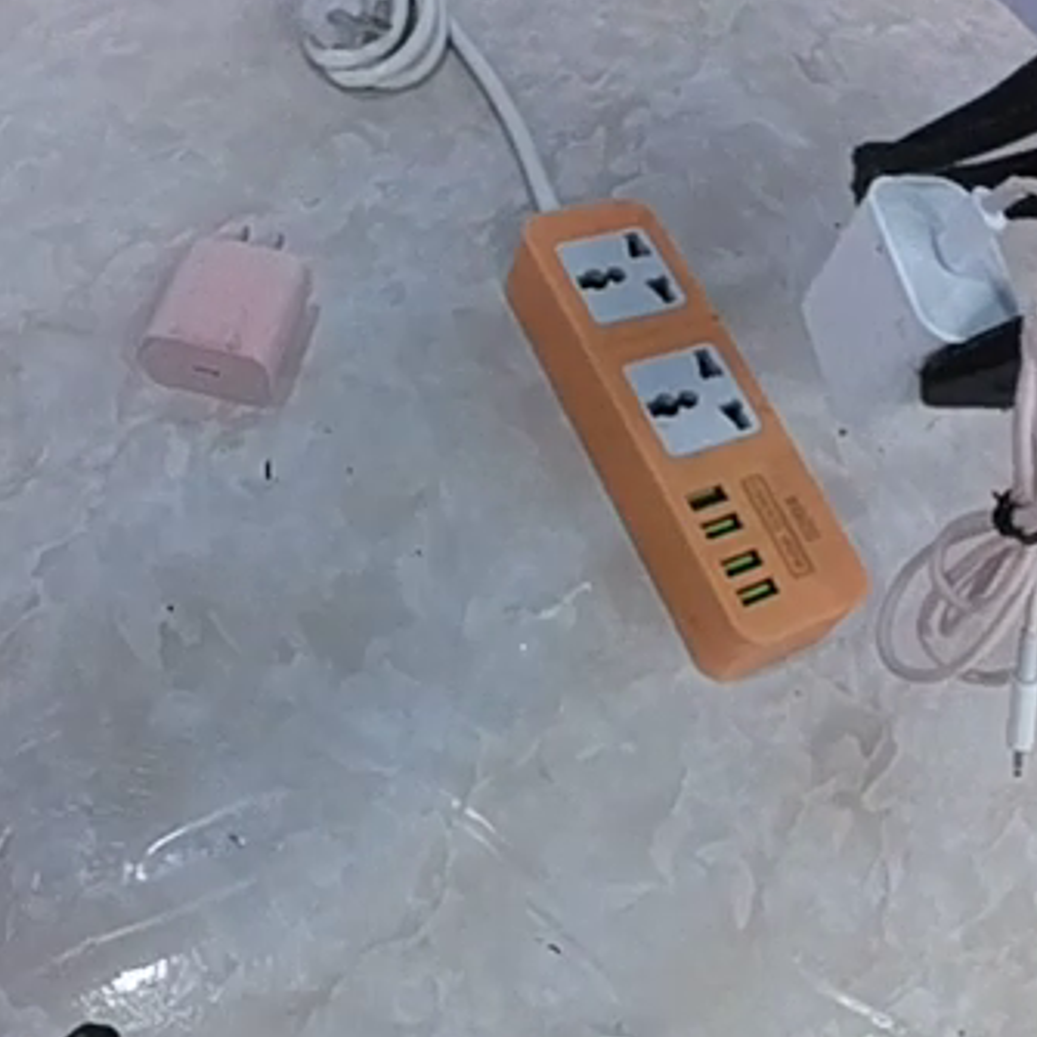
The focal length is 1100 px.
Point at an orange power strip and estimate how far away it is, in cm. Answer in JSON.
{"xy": [750, 558], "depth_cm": 31.1}
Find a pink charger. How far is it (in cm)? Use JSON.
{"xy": [227, 335], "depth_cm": 30.5}
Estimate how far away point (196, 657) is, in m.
0.292
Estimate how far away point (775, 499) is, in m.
0.320
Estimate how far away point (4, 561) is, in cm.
28.9
